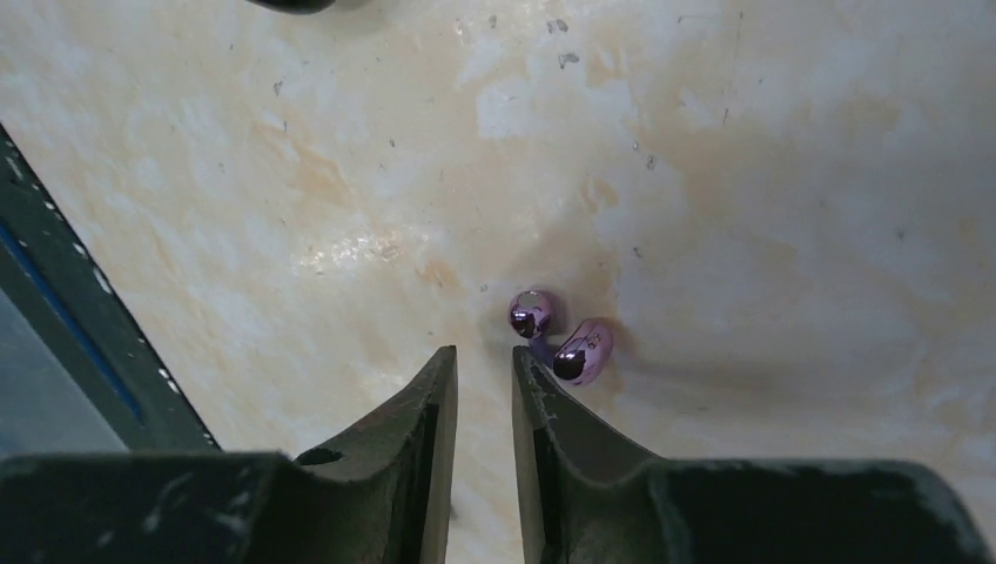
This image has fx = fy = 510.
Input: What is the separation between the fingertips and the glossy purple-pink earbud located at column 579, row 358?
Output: 1.2 inches
